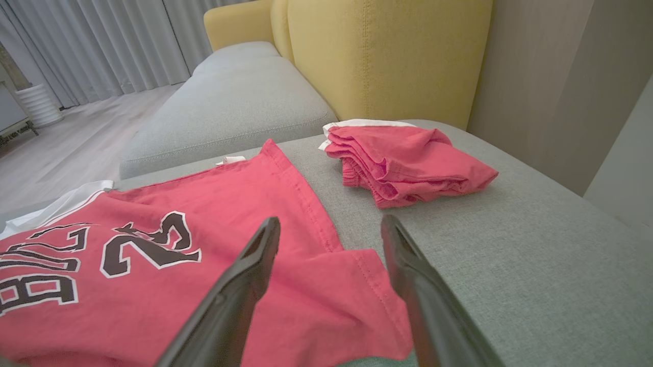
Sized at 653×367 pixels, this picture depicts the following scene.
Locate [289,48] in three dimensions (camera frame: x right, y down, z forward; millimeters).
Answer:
(-219, -921, 1471)

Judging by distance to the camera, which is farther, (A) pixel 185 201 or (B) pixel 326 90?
(B) pixel 326 90

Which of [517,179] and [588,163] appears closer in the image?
[517,179]

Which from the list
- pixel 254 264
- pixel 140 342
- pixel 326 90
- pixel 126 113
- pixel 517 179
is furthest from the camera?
pixel 126 113

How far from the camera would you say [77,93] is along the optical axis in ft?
9.862

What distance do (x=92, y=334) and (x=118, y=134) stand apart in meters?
2.272

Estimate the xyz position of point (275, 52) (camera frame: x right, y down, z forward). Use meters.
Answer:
(-0.340, -1.007, 1.647)

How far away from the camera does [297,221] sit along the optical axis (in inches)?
9.62

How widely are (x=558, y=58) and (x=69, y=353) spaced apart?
0.721 metres

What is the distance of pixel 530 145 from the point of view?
1.693ft

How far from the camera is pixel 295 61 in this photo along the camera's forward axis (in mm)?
1319

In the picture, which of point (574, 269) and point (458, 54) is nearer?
point (574, 269)

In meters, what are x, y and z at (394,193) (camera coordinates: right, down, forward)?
(0.065, -0.010, 0.239)

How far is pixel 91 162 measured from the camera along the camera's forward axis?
1.463 m

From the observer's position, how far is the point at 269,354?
0.157m

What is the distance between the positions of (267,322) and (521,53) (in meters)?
0.649

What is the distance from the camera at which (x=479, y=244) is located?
21.6 cm

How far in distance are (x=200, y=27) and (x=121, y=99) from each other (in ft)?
4.201

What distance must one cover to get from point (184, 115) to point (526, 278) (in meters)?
0.772

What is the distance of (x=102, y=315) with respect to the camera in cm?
15.9

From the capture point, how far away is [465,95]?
1.932 ft

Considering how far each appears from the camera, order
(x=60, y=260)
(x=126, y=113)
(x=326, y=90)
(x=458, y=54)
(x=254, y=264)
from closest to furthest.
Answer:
(x=254, y=264), (x=60, y=260), (x=458, y=54), (x=326, y=90), (x=126, y=113)

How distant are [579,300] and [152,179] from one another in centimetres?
51.0
